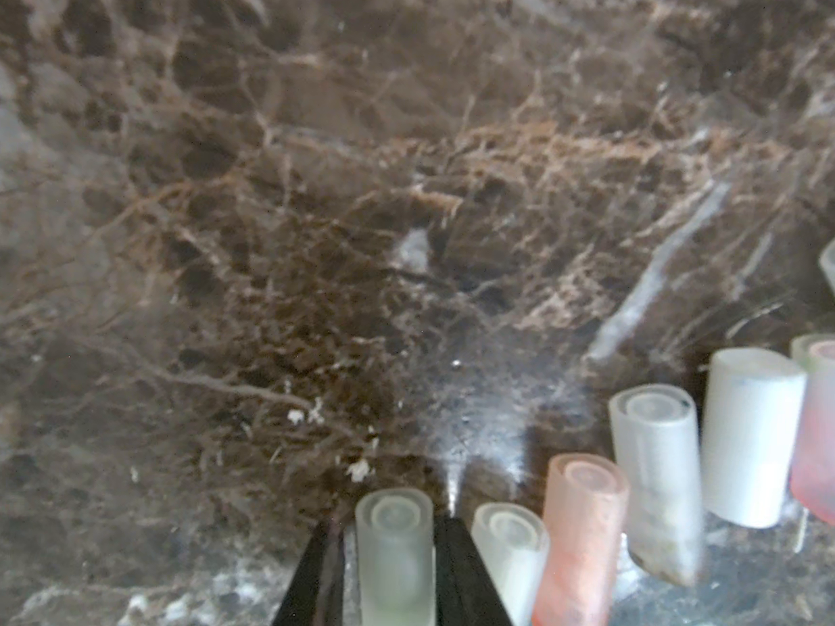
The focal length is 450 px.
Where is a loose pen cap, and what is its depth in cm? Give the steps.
Position in the image: (752, 445)
Edge pixels: (733, 522), (762, 348)
Size in pixels = √((762 - 733)² + (522 - 348)²) = 176 px
Physical size ≈ 3.4 cm
Depth = focal length × physical size / size in pixels = 450 × 3.4 / 176 = 8.7 cm
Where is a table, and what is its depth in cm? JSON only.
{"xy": [238, 164], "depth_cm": 8.0}
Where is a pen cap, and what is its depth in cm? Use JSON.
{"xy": [397, 590], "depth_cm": 8.8}
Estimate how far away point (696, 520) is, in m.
0.093
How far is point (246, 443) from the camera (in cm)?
9.0
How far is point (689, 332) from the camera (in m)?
0.097
